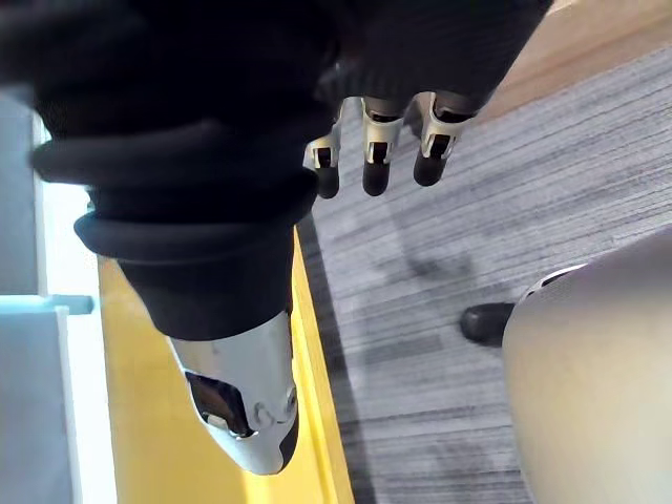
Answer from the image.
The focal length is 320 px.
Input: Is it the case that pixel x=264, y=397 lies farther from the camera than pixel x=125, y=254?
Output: yep
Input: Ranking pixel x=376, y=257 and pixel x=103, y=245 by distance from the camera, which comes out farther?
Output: That's pixel x=376, y=257.
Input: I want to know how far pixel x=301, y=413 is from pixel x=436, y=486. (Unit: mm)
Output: The distance is about 311 millimetres.
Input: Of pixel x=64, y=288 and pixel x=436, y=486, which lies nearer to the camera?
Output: Pixel x=436, y=486 sits closer.
